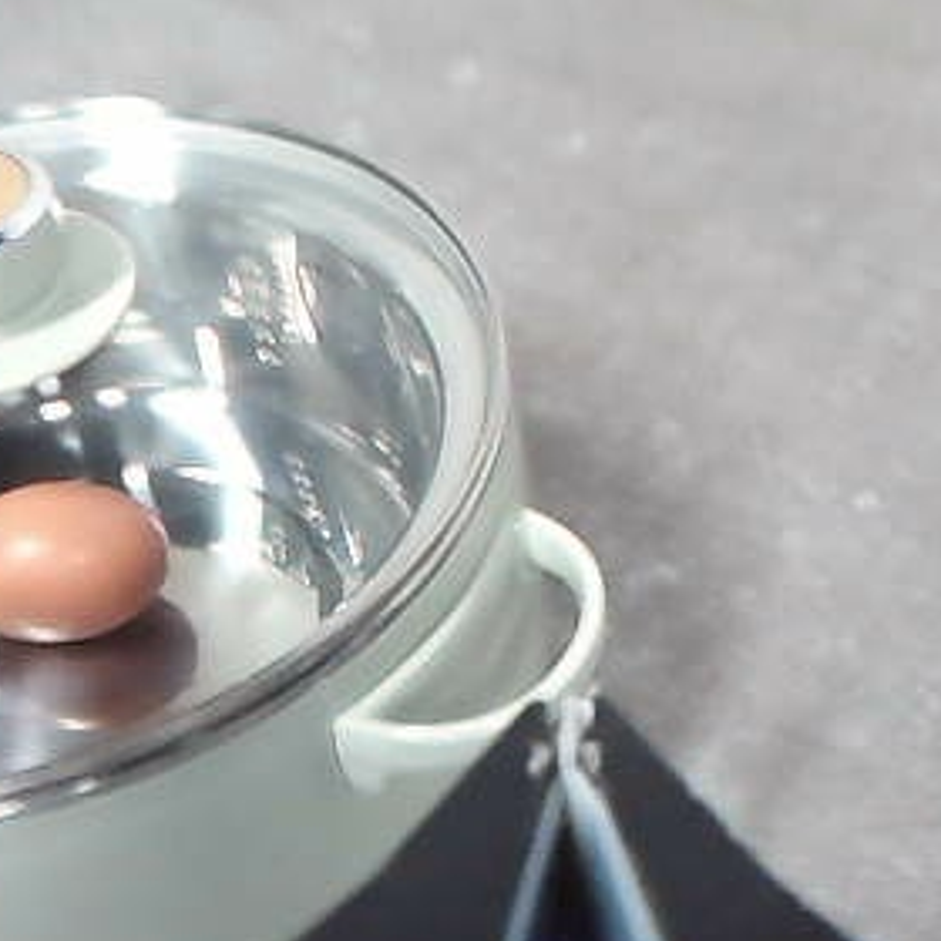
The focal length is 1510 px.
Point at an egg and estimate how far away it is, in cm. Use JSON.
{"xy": [58, 559], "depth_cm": 40.1}
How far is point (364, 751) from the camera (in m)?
0.316
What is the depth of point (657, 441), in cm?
53.9
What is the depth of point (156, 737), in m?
0.294
